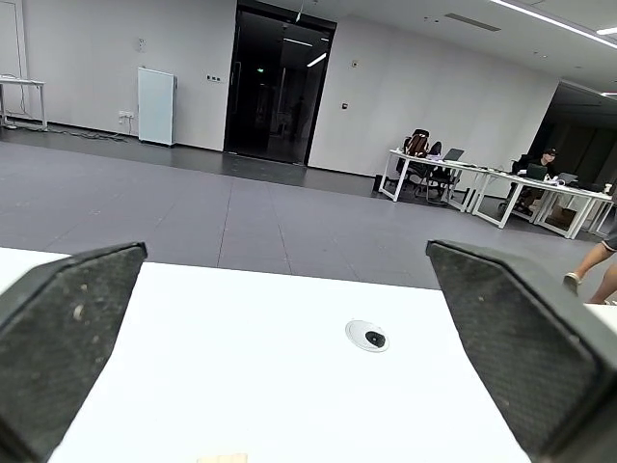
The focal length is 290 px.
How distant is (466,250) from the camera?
0.078 m

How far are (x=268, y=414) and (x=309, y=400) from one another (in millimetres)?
45

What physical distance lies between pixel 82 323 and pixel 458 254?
0.096 meters

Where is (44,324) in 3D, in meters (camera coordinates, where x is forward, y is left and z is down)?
(0.055, 0.049, 0.016)

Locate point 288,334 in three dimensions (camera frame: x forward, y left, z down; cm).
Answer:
(38.0, 2.0, 12.0)

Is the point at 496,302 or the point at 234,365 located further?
the point at 234,365

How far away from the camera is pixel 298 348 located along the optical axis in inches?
14.14

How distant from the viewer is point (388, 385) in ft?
1.098

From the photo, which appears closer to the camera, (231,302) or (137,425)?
(137,425)

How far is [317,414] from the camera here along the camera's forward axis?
0.932 feet

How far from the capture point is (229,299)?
1.379ft

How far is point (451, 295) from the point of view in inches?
3.31

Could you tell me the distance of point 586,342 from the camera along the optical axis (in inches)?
1.83

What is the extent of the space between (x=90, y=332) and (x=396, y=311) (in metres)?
0.465

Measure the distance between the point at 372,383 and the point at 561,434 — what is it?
31.4 cm

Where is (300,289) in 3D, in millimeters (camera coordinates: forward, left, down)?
(478, 7, 79)

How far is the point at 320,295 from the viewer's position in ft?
1.561

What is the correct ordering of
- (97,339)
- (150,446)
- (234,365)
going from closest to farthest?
(97,339) < (150,446) < (234,365)

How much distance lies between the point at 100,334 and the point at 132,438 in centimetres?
22.3

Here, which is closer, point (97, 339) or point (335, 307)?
point (97, 339)

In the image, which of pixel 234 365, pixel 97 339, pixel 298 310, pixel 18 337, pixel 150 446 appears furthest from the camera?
pixel 298 310

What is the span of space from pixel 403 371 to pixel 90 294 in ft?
1.208

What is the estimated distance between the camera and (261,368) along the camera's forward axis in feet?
1.050
